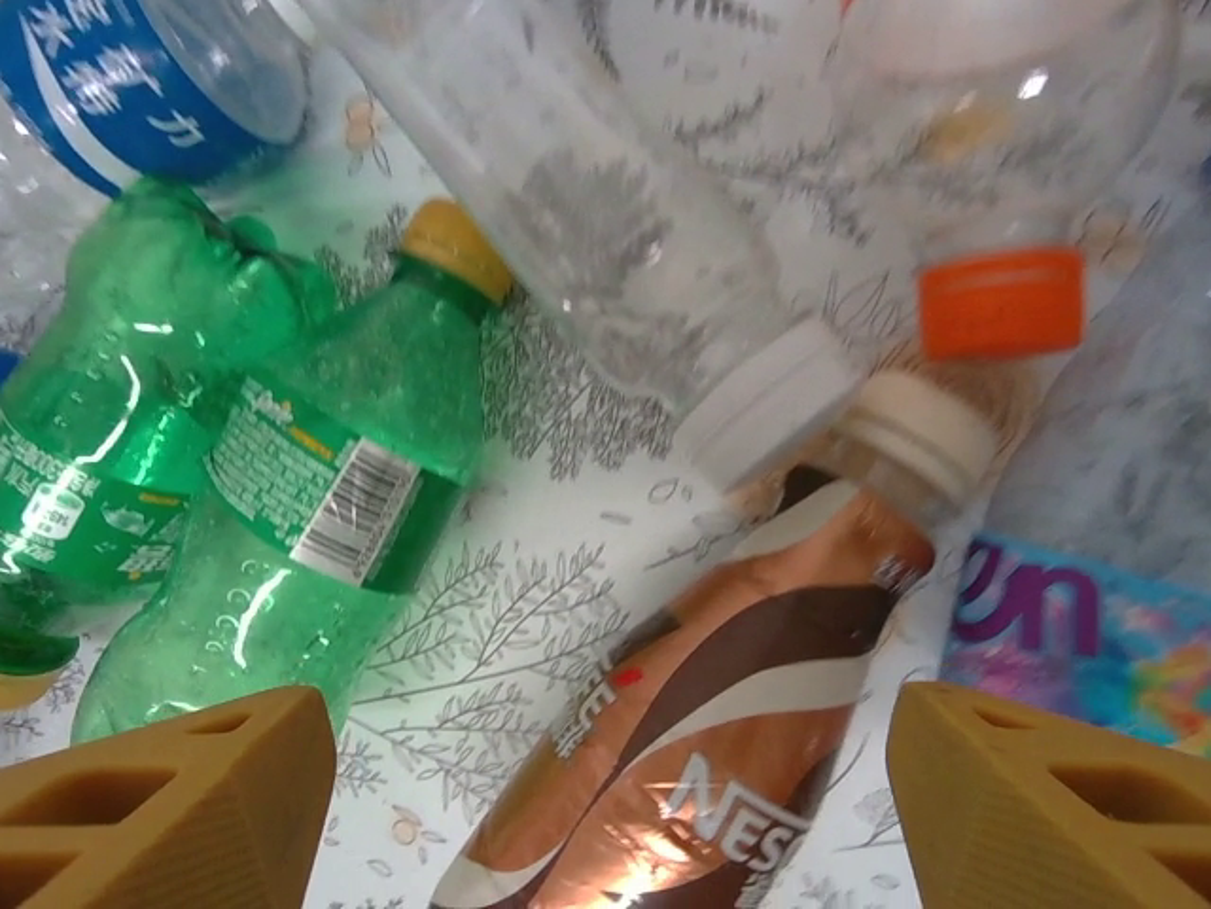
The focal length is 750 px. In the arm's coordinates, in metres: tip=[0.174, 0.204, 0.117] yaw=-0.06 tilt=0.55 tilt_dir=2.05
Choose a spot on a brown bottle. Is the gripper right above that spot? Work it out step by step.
Brown bottle: pixel (738, 701)
Where the gripper would land: (703, 620)
Offset right in the image ≈ 0.008 m
Offset up in the image ≈ -0.015 m
Image right, in the arm's axes = (cos(yaw), sin(yaw)) = (cos(-0.06), sin(-0.06)) = (0.998, -0.060)
Image up, in the arm's axes = (-sin(yaw), cos(yaw)) = (0.060, 0.998)
Move = offset right · image right + offset up · image up = 0.008 · (0.998, -0.060) + (-0.015) · (0.060, 0.998) = (0.007, -0.015) m
Target = tip + move = (0.174, 0.204) + (0.007, -0.015) = (0.181, 0.189) m
Distance to move = √(0.007² + (-0.015)²) = 0.017 m
Lined up (within 0.02 m)? 0.017 < 0.02, so yes
